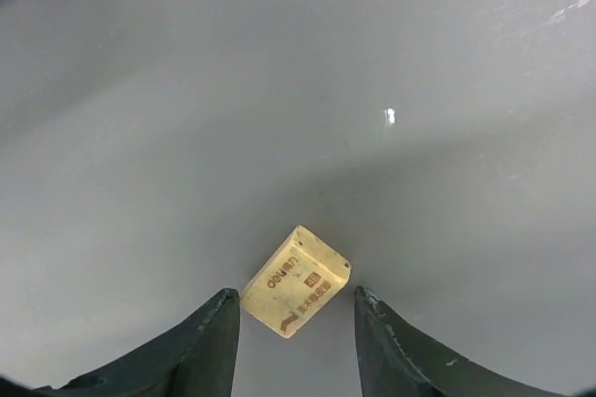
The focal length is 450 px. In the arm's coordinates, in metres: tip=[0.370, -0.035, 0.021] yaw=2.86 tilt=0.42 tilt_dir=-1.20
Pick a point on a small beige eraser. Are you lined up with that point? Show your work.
Small beige eraser: pixel (305, 273)
Where the gripper would land: (295, 300)
Error right in the image ≈ 0.005 m
Error up in the image ≈ 0.016 m
Image right, in the arm's axes = (cos(yaw), sin(yaw)) = (cos(2.86), sin(2.86)) = (-0.961, 0.278)
Image up, in the arm's axes = (-sin(yaw), cos(yaw)) = (-0.278, -0.961)
Move = error right × image right + error up × image up = 0.005 × (-0.961, 0.278) + 0.016 × (-0.278, -0.961) = (-0.009, -0.014) m
Goal = tip + move = (0.370, -0.035) + (-0.009, -0.014) = (0.361, -0.049) m
Length of the move = √((-0.009)² + (-0.014)²) = 0.017 m
Lined up (within 0.02 m)? 0.017 < 0.02, so yes
